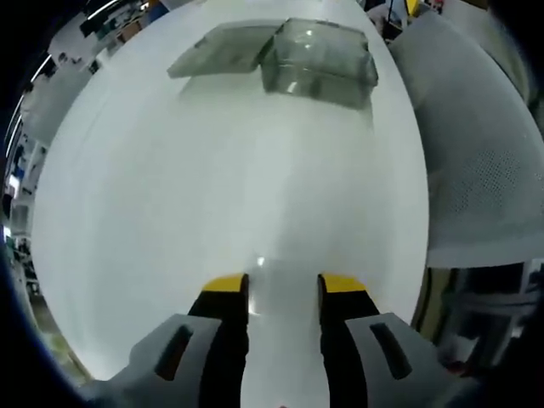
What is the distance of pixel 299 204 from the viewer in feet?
0.467

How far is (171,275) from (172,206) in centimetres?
6.2

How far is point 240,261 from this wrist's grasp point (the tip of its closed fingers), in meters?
0.028

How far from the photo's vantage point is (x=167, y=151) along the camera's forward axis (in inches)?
6.26

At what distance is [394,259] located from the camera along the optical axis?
0.418 feet

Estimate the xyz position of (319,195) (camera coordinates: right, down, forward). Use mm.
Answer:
(32, -3, 144)

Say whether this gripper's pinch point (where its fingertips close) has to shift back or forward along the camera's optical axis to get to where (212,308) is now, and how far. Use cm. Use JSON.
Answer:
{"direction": "back", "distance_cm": 6.0}

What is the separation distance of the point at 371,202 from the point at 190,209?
15.5 centimetres

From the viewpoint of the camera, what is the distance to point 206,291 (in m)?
0.078

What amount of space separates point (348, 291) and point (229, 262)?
0.090 metres

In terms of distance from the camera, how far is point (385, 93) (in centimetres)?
18.2

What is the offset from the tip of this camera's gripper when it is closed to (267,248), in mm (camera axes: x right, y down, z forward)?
(-7, -12, 9)

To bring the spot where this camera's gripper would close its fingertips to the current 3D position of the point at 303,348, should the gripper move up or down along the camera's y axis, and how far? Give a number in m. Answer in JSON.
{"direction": "down", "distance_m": 0.073}

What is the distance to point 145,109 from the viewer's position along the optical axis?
18.2 centimetres

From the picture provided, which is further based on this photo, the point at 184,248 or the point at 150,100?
the point at 150,100

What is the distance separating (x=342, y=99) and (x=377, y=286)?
0.597ft

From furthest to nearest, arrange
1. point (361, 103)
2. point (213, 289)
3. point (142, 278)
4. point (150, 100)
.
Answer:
point (150, 100)
point (361, 103)
point (142, 278)
point (213, 289)

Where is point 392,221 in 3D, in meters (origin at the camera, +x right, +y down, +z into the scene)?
(0.099, 0.020, 0.137)

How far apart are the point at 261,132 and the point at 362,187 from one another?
0.105m

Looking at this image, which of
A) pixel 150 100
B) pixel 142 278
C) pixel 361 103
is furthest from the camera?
pixel 150 100

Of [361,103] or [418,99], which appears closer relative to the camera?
[361,103]

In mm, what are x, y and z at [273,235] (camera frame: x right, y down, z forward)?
(-5, 28, 136)

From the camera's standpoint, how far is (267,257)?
0.131 m

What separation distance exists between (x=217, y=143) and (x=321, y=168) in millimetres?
99

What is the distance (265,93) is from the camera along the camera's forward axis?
17.7 cm

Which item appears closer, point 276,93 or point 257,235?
point 257,235

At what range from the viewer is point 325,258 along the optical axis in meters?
0.130
